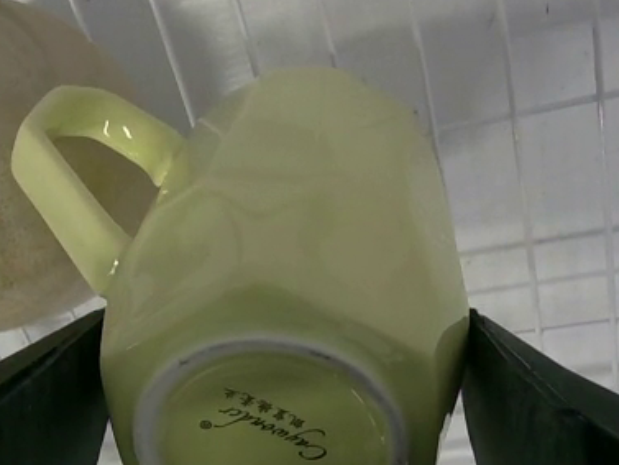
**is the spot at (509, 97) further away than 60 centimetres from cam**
no

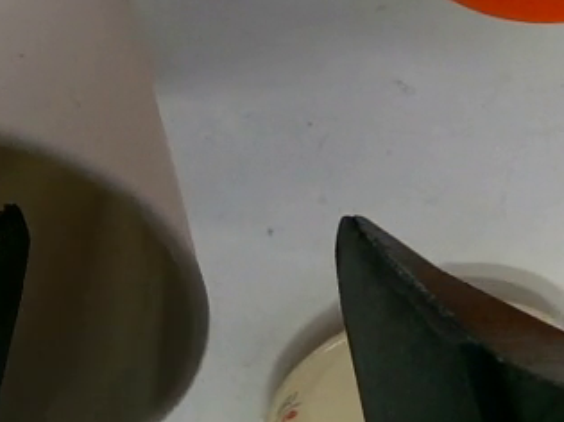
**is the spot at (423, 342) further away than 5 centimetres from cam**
yes

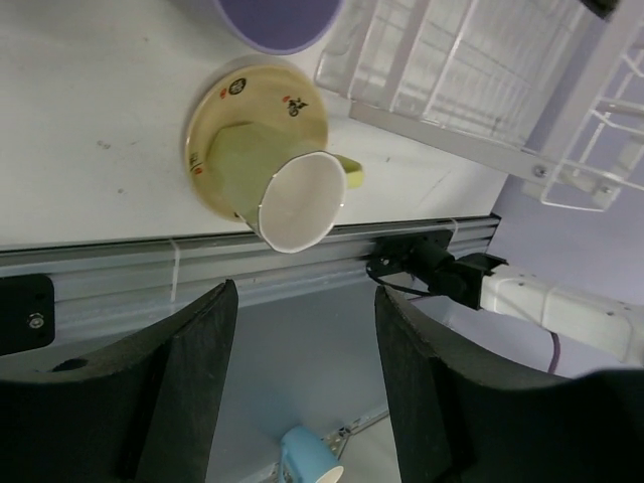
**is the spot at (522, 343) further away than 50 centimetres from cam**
yes

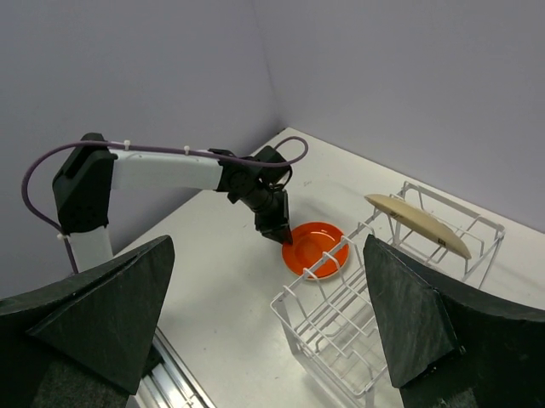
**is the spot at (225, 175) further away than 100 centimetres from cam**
no

